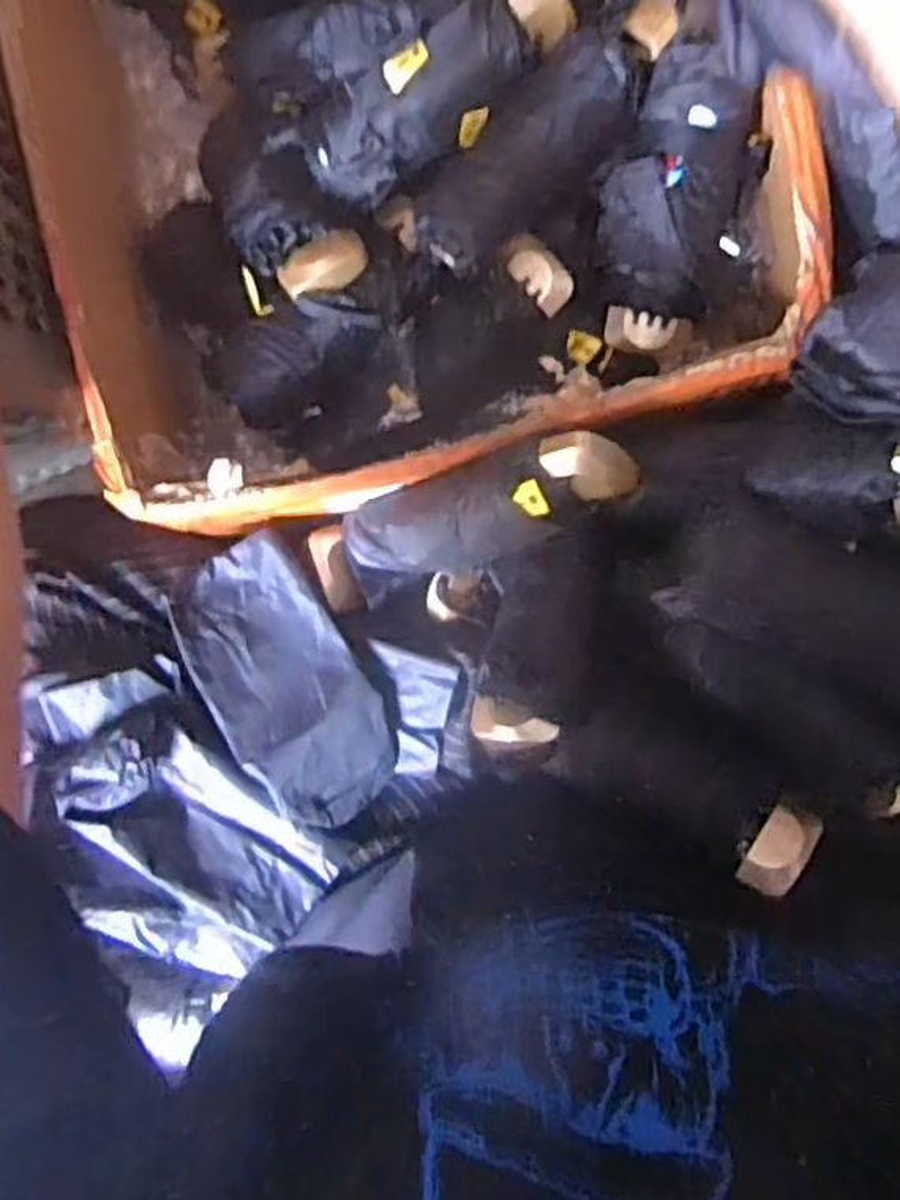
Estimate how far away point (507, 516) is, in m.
0.460
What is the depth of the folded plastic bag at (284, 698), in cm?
53.1
